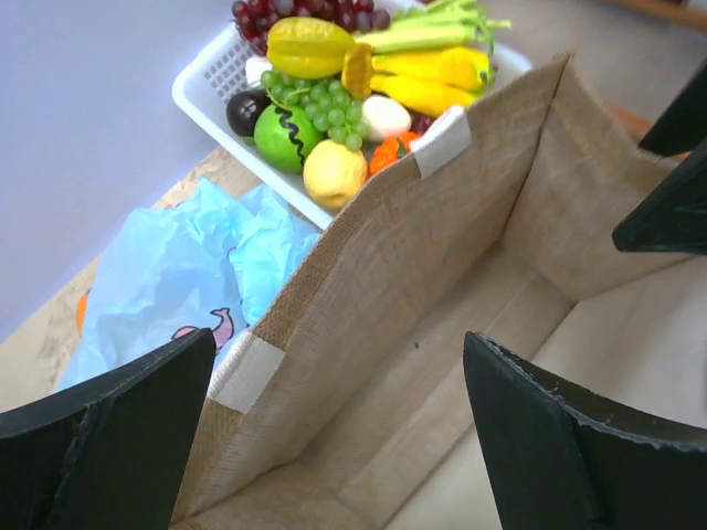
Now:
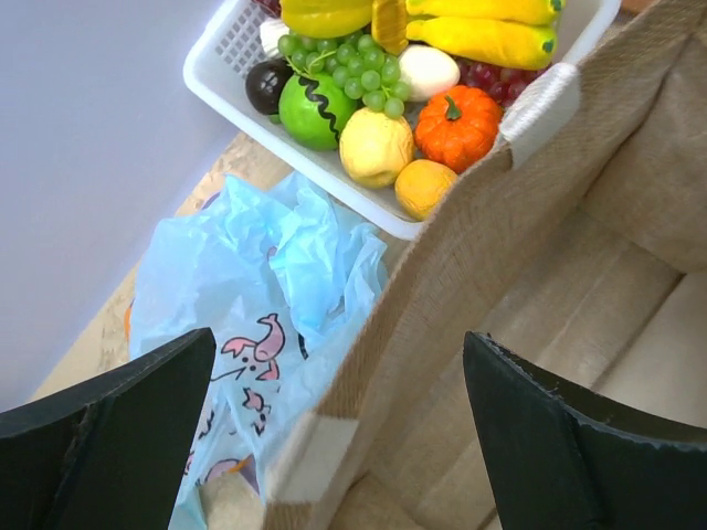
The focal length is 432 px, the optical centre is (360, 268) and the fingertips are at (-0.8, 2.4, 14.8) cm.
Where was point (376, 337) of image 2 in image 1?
[305, 285]
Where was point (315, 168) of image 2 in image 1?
[280, 183]
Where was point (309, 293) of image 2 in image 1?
[262, 288]
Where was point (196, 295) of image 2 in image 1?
[158, 278]
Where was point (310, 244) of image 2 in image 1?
[268, 244]
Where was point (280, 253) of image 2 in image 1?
[239, 249]
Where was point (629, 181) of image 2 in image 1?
[526, 214]
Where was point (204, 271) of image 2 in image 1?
[170, 257]
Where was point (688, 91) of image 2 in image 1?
[553, 144]
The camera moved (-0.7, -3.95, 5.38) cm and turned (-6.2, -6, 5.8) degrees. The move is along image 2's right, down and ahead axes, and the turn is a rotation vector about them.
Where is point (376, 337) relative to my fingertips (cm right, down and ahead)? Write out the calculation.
In image 1: (305, 285)
Lens distortion: small
Corrected for the turn = (305, 285) rotated by (6.2, 6, -5.8) degrees = (350, 241)
Disparity in y = 241 - 337 = -96 px
Pixels from centre = 241 - 268 = -27 px
Depth = (focal length * move down - pixels from centre * move ahead) / disparity = (432 * (-3.95) - (-27) * 5.38) / (-96) = (-1706.4 - (-145.26)) / (-96) = -1561.14 / (-96) = 16.3 cm
Right of the camera = (x - centre x) * depth / focal length = (376 - 360) * 16.3 / 432 = 0.6 cm
Down from the camera = (y - centre y) * depth / focal length = (337 - 268) * 16.3 / 432 = 2.6 cm
From the fingertips = (right, down, depth) - fingertips = (0.6, 2.6, 16.3) - (-0.8, 2.4, 14.8) = (1.4, 0.2, 1.5) cm
Is that point where the fingertips would close? maybe
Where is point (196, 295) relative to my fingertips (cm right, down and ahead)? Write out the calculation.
In image 1: (158, 278)
Lens distortion: small
Corrected for the turn = (158, 278) rotated by (6.2, 6, -5.8) degrees = (210, 249)
Disparity in y = 249 - 295 = -46 px
Pixels from centre = 249 - 268 = -19 px
Depth = (focal length * move down - pixels from centre * move ahead) / disparity = (432 * (-3.95) - (-19) * 5.38) / (-46) = (-1706.4 - (-102.22)) / (-46) = -1604.18 / (-46) = 34.9 cm
Right of the camera = (x - centre x) * depth / focal length = (196 - 360) * 34.9 / 432 = -13.2 cm
Down from the camera = (y - centre y) * depth / focal length = (295 - 268) * 34.9 / 432 = 2.2 cm
From the fingertips = (right, down, depth) - fingertips = (-13.2, 2.2, 34.9) - (-0.8, 2.4, 14.8) = (-12.4, -0.2, 20.1) cm
Is that point where the fingertips would close? no
